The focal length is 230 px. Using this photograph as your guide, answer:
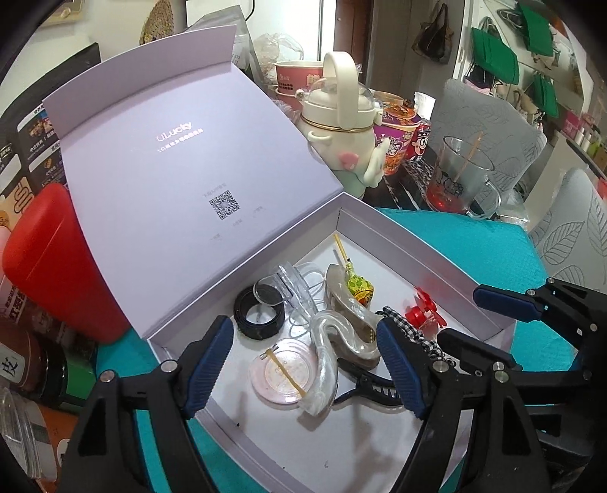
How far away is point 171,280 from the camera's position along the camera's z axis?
0.145 m

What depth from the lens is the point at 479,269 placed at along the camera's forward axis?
0.760 feet

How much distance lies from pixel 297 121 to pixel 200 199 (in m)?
0.138

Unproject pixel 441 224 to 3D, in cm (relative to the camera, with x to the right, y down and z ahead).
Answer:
(18.5, -4.3, 26.8)

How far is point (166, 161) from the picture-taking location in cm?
15.6

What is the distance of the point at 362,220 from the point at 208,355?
0.627ft

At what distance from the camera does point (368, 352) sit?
0.492 ft

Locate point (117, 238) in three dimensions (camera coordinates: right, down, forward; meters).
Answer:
(-0.136, -0.014, 0.132)

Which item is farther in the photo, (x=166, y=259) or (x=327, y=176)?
(x=327, y=176)

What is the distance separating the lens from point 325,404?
12.9 centimetres

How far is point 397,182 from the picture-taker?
35.5cm

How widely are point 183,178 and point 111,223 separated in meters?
0.069

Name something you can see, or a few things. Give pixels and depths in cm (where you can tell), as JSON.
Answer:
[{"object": "teal mat", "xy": [489, 247], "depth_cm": 24.7}, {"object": "purple noodle cup", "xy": [398, 140], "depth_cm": 29.9}, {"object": "white cardboard box", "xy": [448, 273], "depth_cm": 18.3}, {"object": "glass mug", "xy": [459, 178]}, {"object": "red plastic container", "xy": [57, 266]}, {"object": "cream cartoon bottle", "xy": [342, 125], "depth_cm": 19.5}]

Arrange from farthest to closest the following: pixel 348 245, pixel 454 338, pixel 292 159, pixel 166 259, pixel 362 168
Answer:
pixel 348 245
pixel 362 168
pixel 292 159
pixel 166 259
pixel 454 338

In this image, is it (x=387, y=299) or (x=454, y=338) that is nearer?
(x=454, y=338)

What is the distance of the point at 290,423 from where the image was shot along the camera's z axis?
0.148m

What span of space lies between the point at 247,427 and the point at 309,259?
170 mm

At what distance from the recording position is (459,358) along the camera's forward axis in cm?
10.3
